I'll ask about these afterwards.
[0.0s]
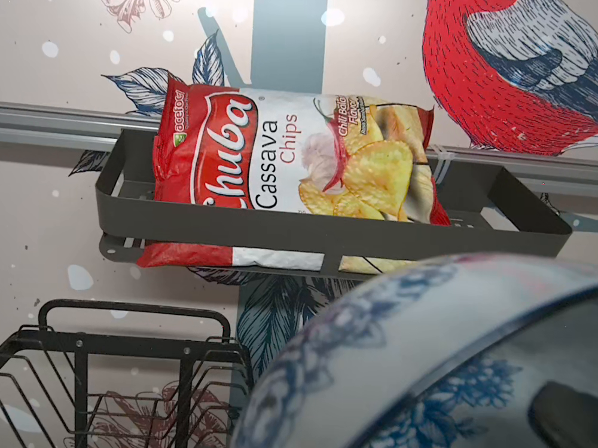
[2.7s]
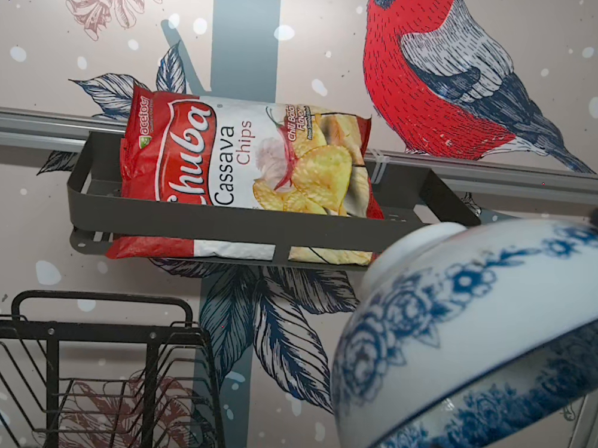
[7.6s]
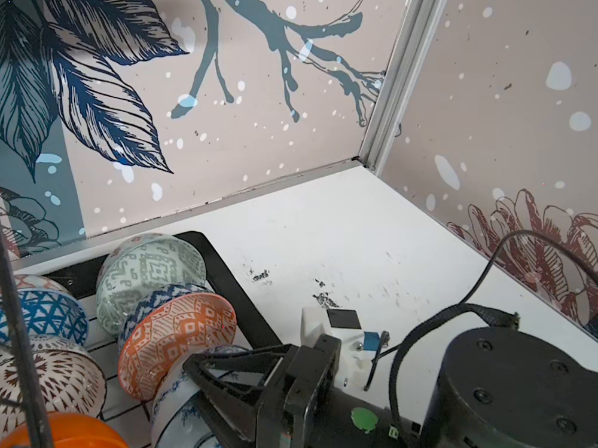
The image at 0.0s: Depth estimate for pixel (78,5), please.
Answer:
40.3 cm
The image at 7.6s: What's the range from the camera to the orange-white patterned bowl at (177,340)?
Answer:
32.9 cm
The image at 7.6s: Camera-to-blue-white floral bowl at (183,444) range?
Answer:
28.8 cm
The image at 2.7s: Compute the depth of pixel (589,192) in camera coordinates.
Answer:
61.8 cm
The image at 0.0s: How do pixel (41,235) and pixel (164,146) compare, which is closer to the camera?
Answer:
pixel (164,146)
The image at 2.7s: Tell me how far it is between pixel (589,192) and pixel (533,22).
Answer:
22.3 cm
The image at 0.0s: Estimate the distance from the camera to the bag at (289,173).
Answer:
36.6 cm
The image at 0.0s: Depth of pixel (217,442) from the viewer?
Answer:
54.1 cm
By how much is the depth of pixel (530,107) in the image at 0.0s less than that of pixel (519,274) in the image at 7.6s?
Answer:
18.7 cm
